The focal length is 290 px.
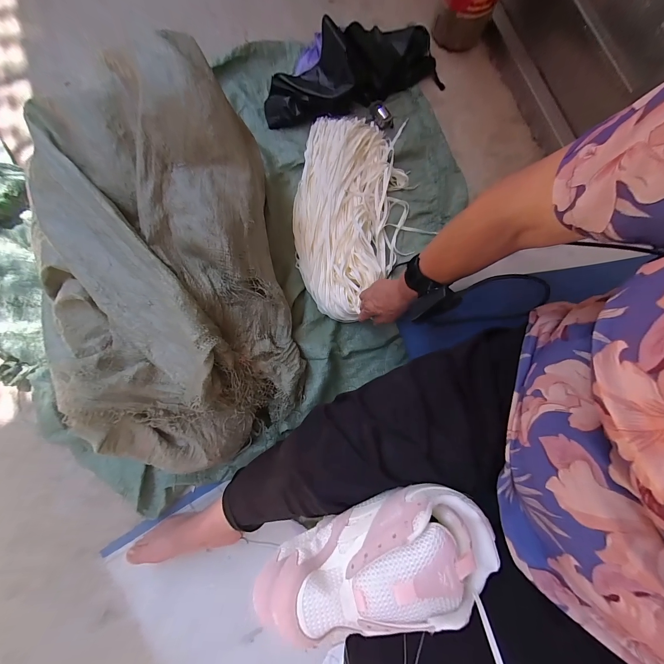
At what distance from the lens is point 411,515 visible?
28.2 cm

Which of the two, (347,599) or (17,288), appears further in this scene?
(17,288)

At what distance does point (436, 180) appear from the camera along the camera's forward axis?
2.537ft

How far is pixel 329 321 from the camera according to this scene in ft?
2.199

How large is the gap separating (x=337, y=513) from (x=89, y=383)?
1.284 ft

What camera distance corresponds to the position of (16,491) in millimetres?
593

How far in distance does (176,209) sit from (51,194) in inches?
7.36

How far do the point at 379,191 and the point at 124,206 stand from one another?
54.6 cm

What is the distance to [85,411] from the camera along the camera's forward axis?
424 mm

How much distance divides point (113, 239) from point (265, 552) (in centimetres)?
63.5

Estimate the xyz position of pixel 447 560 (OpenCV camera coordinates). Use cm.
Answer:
(10.3, 20.5, 26.3)

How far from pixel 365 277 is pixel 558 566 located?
0.517 metres

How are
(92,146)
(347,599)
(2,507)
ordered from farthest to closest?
1. (2,507)
2. (92,146)
3. (347,599)

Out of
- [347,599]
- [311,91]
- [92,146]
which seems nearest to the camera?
[347,599]

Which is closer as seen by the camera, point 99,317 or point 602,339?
point 602,339

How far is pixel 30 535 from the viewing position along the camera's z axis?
57.0 centimetres

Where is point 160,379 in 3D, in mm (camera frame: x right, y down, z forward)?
(-274, 76, 470)

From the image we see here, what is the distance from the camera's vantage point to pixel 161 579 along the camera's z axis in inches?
21.39

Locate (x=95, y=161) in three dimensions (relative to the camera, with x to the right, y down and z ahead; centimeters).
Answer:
(-38.1, -27.6, 47.4)

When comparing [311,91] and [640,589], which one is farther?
[311,91]

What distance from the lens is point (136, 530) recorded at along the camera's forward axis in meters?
0.590

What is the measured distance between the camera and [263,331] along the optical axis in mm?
575

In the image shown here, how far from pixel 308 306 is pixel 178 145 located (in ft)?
1.209
